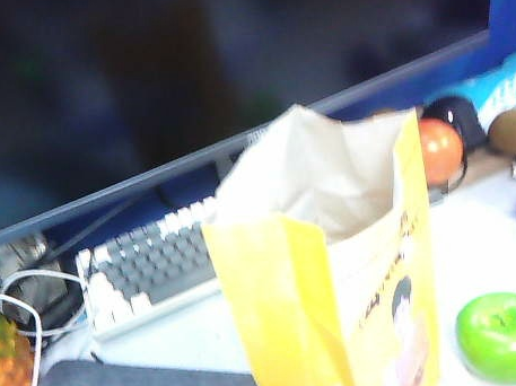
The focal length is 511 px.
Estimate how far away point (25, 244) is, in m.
0.610
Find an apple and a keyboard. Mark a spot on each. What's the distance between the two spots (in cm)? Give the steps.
Apple: pixel (504, 335), depth ≈ 43.4 cm
Keyboard: pixel (157, 267), depth ≈ 64.5 cm
Difference in the image plane ≈ 31.4 cm
Depth difference = 64.5 − 43.4 = 21.1 cm
Straight-line distance = √(difference in the image plane² + depth difference²) = √(31.4² + 21.1²) = 37.8 cm
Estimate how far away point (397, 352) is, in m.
0.356
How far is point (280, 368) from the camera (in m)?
0.354
